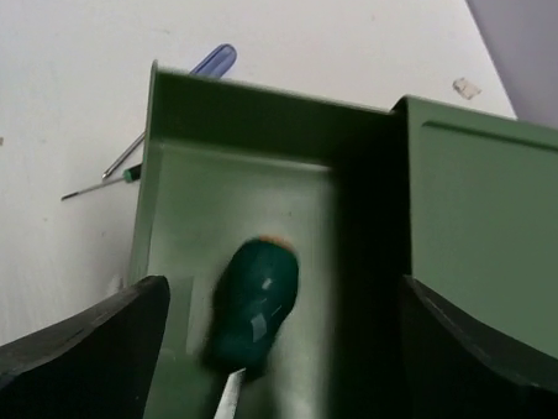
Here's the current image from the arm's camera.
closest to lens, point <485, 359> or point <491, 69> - Point <485, 359>.
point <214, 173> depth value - 0.250 m.
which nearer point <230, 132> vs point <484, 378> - Point <484, 378>.
